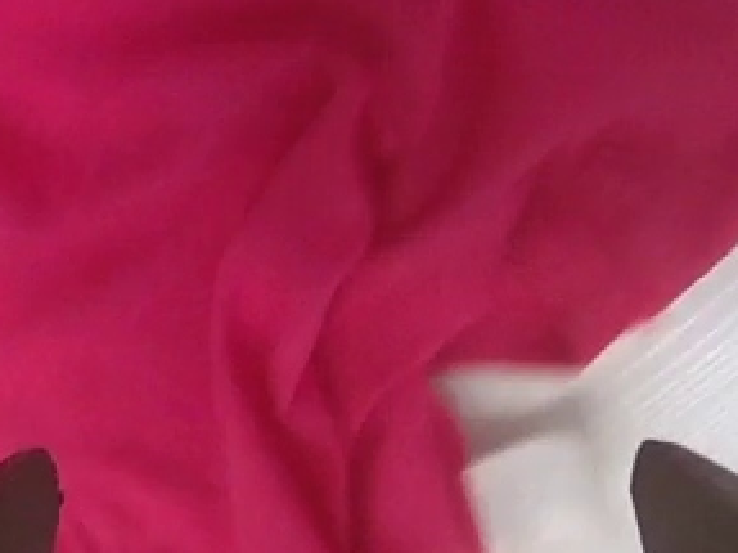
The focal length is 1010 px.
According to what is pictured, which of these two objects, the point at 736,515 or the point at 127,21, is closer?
the point at 736,515

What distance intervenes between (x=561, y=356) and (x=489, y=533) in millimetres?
60

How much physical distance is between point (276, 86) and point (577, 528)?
14.0 cm

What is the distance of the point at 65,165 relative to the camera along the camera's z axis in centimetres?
21.4

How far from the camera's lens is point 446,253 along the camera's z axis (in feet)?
0.72

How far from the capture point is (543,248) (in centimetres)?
22.3

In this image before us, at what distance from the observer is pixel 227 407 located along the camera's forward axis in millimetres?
236

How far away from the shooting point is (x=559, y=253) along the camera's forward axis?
22.4cm

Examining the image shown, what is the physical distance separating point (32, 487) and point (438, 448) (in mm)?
133

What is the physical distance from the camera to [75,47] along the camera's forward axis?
20.2 cm

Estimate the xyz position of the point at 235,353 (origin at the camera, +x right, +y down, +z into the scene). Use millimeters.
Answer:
(-29, 18, 230)

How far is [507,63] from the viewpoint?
206 millimetres

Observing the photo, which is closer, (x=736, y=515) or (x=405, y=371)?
(x=736, y=515)

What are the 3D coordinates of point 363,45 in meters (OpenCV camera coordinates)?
(0.000, -0.045, 0.205)

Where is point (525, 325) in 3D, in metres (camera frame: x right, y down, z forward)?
(0.036, 0.012, 0.231)

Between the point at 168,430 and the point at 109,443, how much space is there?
0.61 inches

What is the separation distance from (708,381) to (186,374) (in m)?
0.12

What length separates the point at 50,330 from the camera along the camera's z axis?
0.744 ft

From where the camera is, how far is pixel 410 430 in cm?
24.2

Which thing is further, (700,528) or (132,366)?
(132,366)

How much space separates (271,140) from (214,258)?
0.096ft
